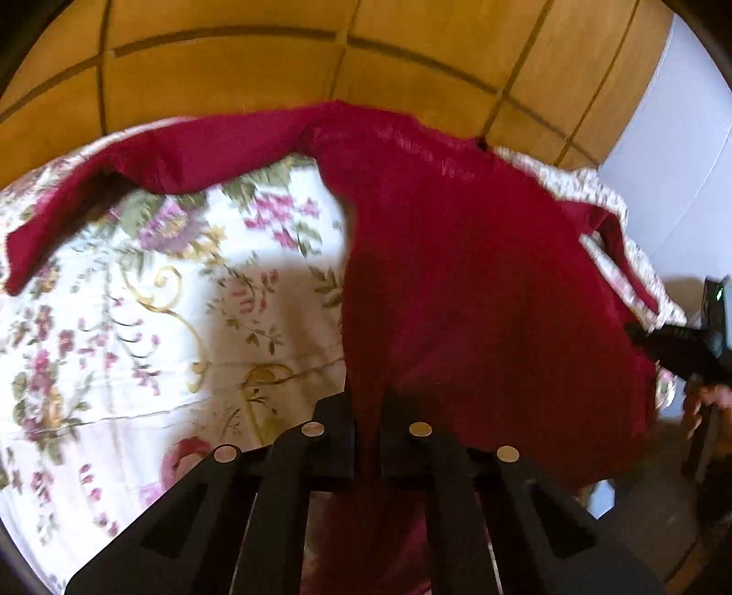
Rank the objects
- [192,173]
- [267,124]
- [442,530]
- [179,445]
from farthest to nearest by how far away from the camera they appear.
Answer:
1. [267,124]
2. [192,173]
3. [179,445]
4. [442,530]

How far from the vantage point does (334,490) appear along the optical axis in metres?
0.067

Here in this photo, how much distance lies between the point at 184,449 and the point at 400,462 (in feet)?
0.293

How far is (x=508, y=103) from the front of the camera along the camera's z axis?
1.619 feet

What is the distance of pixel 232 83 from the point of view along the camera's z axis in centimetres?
31.0

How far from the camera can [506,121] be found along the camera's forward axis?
542 mm

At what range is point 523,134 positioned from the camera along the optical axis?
0.589 m

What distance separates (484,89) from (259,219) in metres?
0.610

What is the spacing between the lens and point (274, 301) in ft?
0.488

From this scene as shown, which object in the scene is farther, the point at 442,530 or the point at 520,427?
the point at 520,427

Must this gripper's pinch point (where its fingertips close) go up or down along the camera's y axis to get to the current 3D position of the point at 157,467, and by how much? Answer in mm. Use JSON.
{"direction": "down", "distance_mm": 32}

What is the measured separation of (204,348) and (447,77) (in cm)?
62.0

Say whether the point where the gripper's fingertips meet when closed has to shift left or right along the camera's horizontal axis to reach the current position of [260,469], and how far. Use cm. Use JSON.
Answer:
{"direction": "left", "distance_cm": 2.9}

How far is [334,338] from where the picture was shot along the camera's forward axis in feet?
0.477

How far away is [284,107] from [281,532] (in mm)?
534

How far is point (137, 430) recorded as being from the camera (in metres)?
0.086

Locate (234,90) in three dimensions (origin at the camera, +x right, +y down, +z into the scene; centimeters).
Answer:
(-21.1, -35.3, 32.3)

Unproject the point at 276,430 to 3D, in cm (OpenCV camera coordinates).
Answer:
(-3.8, 5.2, 10.9)

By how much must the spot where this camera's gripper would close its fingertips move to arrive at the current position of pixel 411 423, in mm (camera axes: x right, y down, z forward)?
(15, 1, -48)

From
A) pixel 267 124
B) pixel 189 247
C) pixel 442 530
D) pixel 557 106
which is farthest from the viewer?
pixel 557 106

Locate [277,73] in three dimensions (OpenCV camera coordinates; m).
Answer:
(-0.143, -0.383, 0.326)

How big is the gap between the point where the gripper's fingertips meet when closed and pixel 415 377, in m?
0.024

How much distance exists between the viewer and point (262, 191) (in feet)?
0.686

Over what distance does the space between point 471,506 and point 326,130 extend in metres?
0.315

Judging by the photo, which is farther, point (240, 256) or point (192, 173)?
point (192, 173)

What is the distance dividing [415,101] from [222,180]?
451 millimetres

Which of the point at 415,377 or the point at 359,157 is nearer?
the point at 415,377
